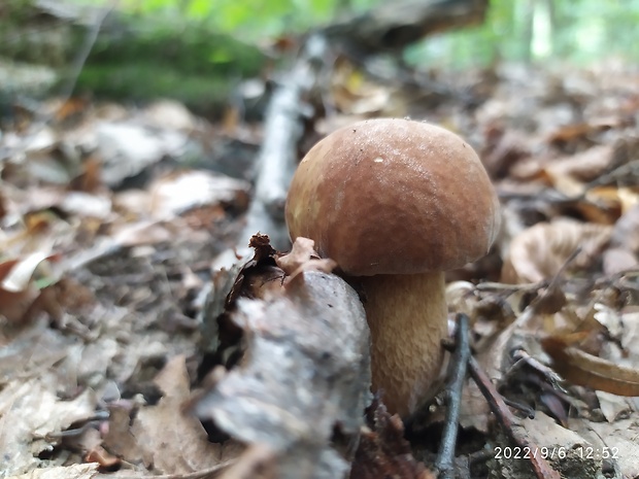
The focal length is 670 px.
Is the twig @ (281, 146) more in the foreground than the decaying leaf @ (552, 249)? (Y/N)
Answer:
N.
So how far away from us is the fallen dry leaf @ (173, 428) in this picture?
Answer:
Approx. 203 millimeters.
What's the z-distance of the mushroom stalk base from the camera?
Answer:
Approx. 213 millimeters.
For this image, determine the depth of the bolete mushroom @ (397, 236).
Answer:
Approx. 186 millimeters.
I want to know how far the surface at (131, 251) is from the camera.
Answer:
Approx. 314 millimeters.
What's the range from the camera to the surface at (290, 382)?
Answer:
Approx. 145 millimeters.
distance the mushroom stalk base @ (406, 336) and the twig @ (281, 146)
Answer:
Approx. 167 millimeters.
